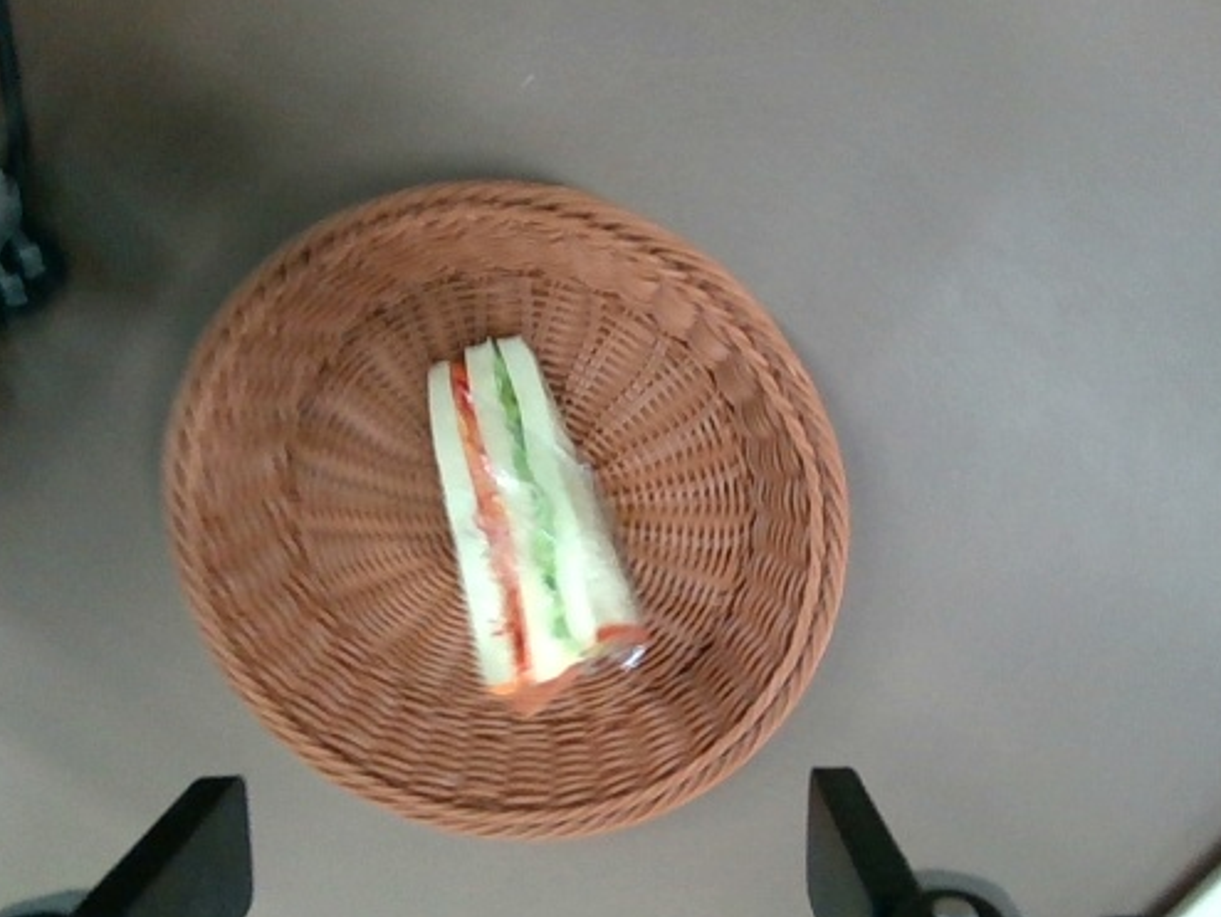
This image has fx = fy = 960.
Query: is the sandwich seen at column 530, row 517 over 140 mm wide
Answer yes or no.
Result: no
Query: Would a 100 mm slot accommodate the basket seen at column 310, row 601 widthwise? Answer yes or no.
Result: no
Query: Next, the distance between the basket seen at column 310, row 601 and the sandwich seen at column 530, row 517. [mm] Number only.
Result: 155
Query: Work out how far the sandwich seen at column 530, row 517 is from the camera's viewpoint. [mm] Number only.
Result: 367
